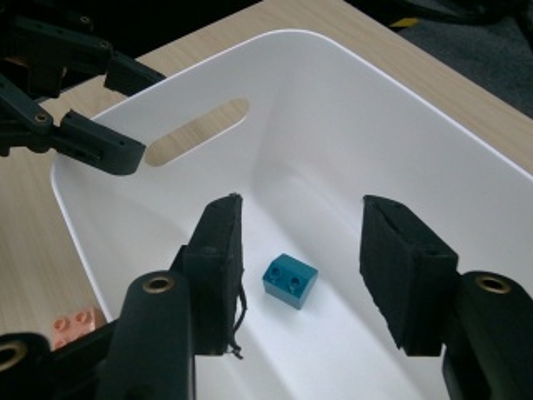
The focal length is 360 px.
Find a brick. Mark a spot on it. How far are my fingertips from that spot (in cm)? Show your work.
Where the fingertips would meet: pixel (299, 220), depth ≈ 11.2 cm
Brick: pixel (290, 280), depth ≈ 26.1 cm
Ahead = object depth - fingertip depth = 26.1 - 11.2 = 14.9 cm
Right of the fingertips ≈ 0.5 cm
Down from the fingertips ≈ 5.2 cm
Straight-line distance = √(ahead² + right² + down²) = √(14.9² + 0.5² + 5.2²) = 15.8 cm
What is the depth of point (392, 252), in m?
0.08
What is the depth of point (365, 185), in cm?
27.8
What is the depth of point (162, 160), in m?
0.37
